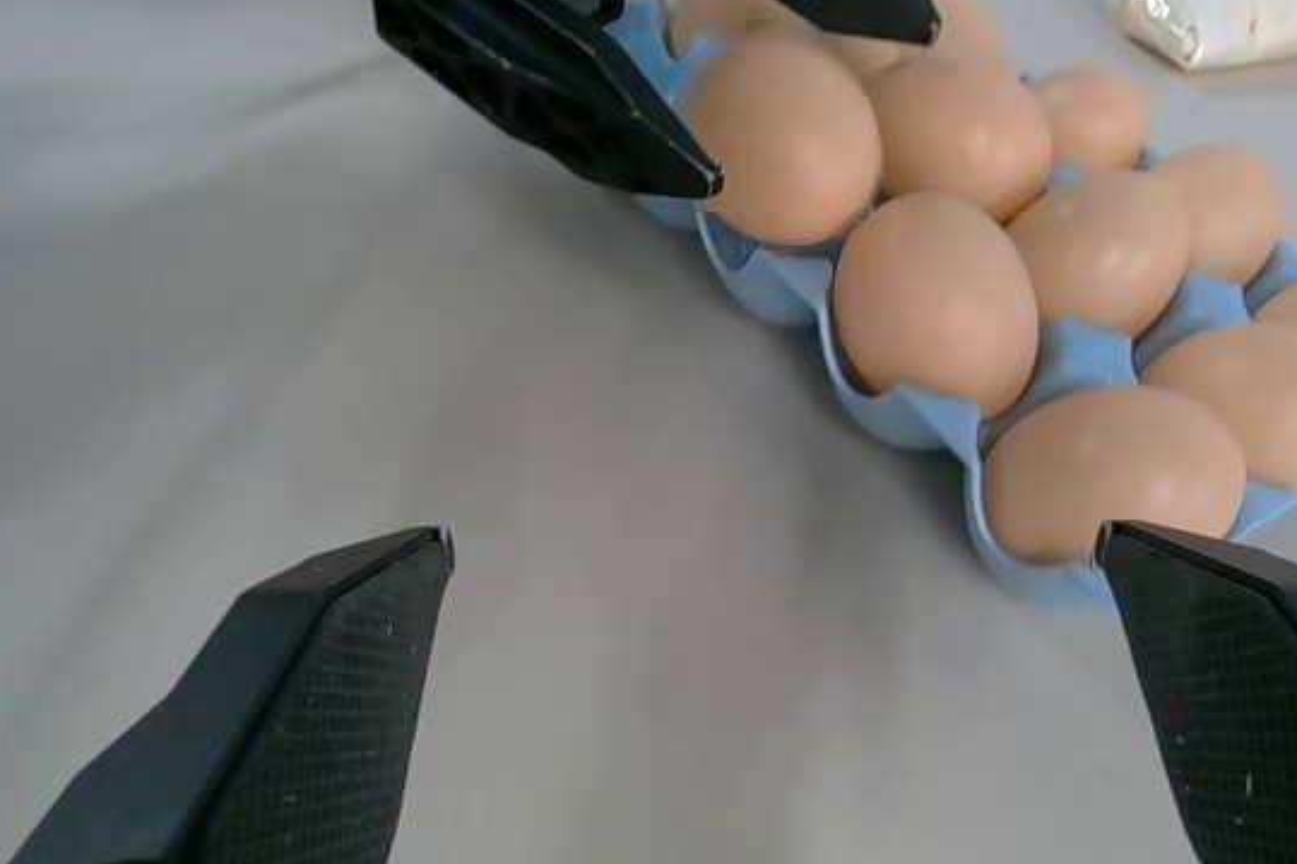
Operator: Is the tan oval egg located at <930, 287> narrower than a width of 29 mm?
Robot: no
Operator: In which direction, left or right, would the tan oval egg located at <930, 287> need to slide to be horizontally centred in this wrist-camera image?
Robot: left
